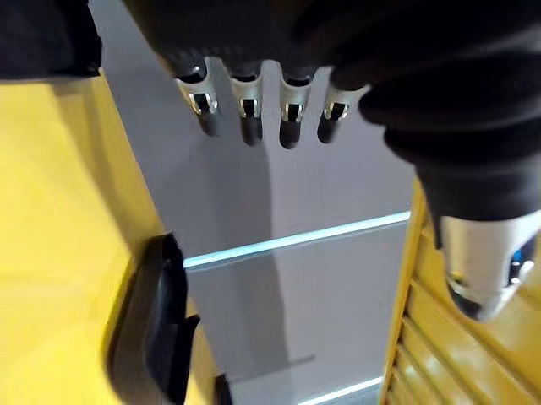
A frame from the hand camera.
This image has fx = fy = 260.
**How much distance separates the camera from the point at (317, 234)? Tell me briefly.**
About 1068 mm from the camera.

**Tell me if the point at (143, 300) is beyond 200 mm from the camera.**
Yes

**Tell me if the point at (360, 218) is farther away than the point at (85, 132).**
Yes

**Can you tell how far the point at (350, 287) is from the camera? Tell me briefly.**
Depth: 1278 mm.

